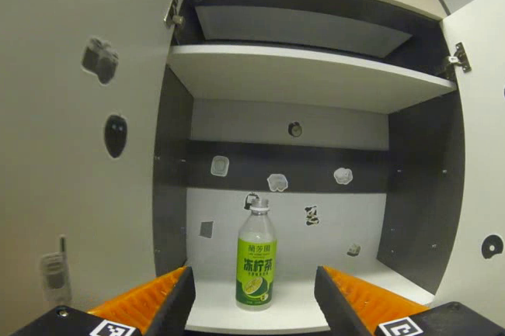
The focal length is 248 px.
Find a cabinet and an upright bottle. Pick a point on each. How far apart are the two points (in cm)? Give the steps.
Cabinet: pixel (301, 76), depth ~ 37.5 cm
Upright bottle: pixel (255, 263), depth ~ 33.6 cm
Gap in the image plane ~ 33.6 cm
Depth gap = 37.5 - 33.6 = 3.9 cm
Total distance = sqrt(gap in the image plane**2 + depth gap**2) = sqrt(33.6**2 + 3.9**2) = 33.8 cm
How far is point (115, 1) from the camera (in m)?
0.14
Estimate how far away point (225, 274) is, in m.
0.49
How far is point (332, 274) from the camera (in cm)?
13.2
